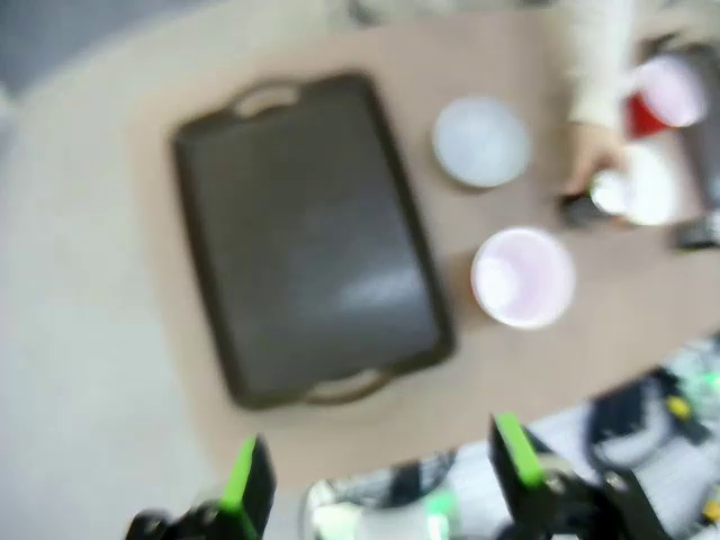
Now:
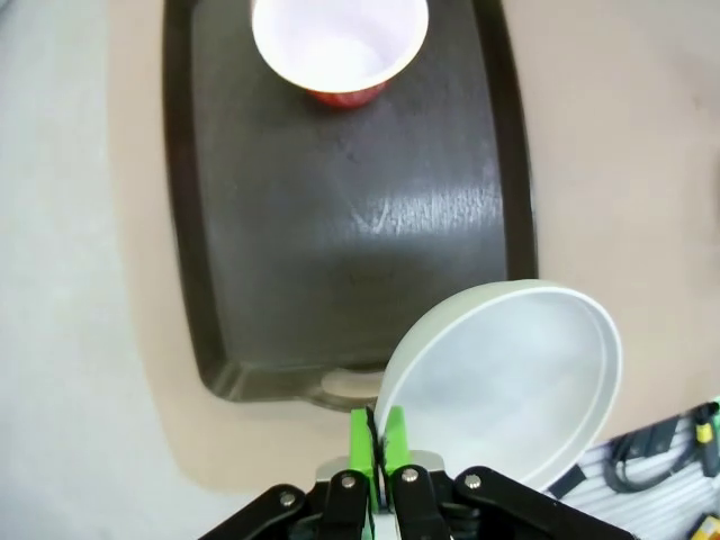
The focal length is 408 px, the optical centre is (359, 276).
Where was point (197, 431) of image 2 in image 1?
[230, 445]
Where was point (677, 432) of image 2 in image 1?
[648, 409]
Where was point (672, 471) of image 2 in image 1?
[656, 447]
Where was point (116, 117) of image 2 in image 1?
[151, 229]
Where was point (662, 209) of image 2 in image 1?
[545, 225]
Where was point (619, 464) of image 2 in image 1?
[595, 444]
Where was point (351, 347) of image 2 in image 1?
[330, 363]
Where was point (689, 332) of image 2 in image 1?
[600, 312]
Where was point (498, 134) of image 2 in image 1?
[403, 203]
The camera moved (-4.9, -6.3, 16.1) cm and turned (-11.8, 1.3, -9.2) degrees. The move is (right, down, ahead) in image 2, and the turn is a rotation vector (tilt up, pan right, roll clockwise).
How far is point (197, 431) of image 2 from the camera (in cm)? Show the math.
In image 1: (230, 445)
Lens distortion: too large to triangulate
Estimated depth ≈ 35.8 cm
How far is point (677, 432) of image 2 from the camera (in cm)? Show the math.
In image 1: (648, 409)
Lens distortion: too large to triangulate
Estimated depth ≈ 51.7 cm
